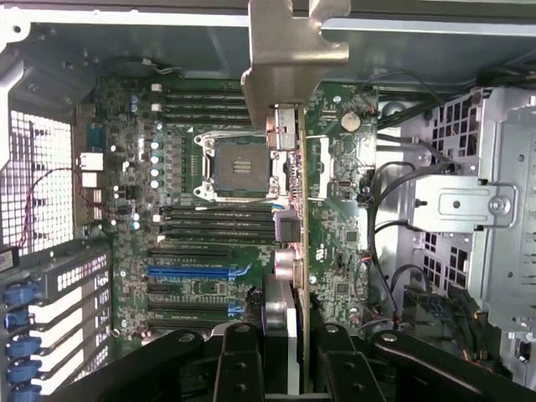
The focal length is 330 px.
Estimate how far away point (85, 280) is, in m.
0.31
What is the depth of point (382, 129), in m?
0.36
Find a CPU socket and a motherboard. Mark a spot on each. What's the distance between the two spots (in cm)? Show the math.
CPU socket: at (243, 172), depth: about 35.2 cm
Motherboard: at (202, 197), depth: about 35.5 cm
Difference across the image: about 5.2 cm
Depth difference = 35.5 - 35.2 = 0.3 cm
Distance = sqrt(difference across the image^2 + depth difference^2) = sqrt(5.2^2 + 0.3^2) = 5.2 cm
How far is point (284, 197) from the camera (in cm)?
34.8
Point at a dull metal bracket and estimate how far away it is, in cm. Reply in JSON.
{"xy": [291, 56], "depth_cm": 8.7}
